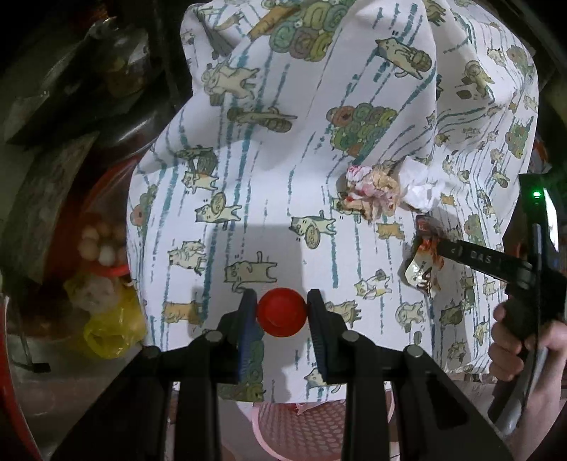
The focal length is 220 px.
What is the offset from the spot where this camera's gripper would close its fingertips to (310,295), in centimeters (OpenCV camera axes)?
(1.6, -0.4, -1.6)

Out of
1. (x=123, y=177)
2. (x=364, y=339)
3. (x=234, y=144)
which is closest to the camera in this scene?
(x=364, y=339)

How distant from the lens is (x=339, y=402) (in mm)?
406

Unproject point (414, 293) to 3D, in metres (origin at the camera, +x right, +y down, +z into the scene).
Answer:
(0.157, 0.065, 0.217)

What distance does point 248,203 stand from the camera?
23.7 cm

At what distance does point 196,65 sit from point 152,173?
0.671ft

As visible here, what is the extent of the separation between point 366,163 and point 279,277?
0.549 ft

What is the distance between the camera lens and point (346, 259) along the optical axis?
226 mm

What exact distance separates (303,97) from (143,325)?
0.452 m

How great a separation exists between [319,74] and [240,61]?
0.056 m

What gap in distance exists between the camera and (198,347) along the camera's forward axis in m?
0.070

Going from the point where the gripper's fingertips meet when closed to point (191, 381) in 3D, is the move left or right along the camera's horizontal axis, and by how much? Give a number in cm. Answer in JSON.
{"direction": "left", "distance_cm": 2.8}

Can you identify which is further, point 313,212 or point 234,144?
point 313,212

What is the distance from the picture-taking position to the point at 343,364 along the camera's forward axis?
2.61 inches

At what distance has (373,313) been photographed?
20.6cm

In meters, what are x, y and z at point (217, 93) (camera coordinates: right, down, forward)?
(-0.045, -0.100, 0.121)

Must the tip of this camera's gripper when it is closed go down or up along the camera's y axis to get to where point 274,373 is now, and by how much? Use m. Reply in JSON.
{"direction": "down", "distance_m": 0.092}

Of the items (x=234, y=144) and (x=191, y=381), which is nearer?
(x=191, y=381)

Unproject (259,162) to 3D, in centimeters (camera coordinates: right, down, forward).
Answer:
(-2.3, -8.1, 22.1)

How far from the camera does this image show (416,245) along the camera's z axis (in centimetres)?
24.1

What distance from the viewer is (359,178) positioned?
0.216 metres

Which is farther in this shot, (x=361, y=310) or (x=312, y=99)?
(x=361, y=310)

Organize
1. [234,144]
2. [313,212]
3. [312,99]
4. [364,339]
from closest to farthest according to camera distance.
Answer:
[364,339] → [312,99] → [234,144] → [313,212]

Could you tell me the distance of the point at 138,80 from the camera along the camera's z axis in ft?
0.691

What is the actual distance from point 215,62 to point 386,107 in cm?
25.9

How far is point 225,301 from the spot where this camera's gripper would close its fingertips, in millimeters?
89

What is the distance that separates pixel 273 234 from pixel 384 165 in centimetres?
16.9
